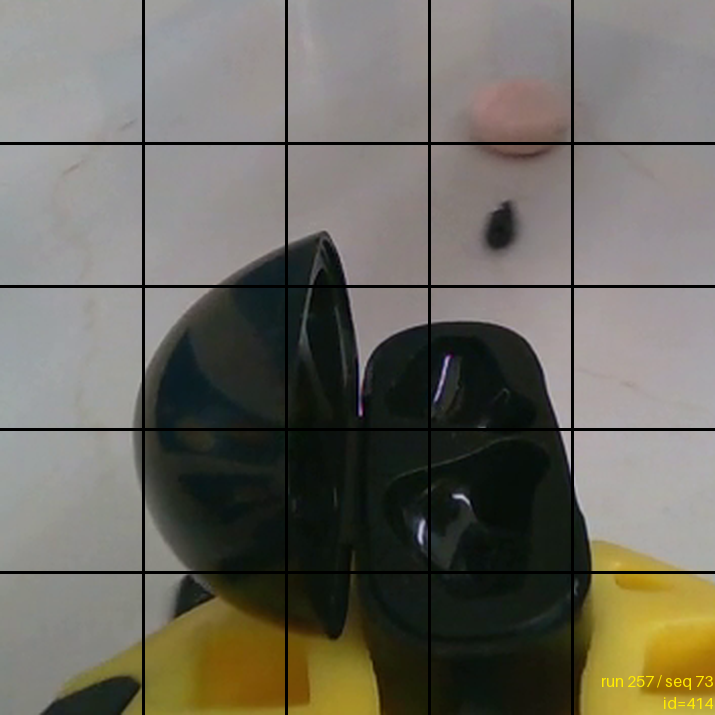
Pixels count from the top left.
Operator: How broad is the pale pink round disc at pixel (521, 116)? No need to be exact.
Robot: Just about 5cm.
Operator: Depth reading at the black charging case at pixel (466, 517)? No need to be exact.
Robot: Roughly 8cm.
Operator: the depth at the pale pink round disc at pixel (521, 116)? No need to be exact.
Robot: About 39cm from the camera.
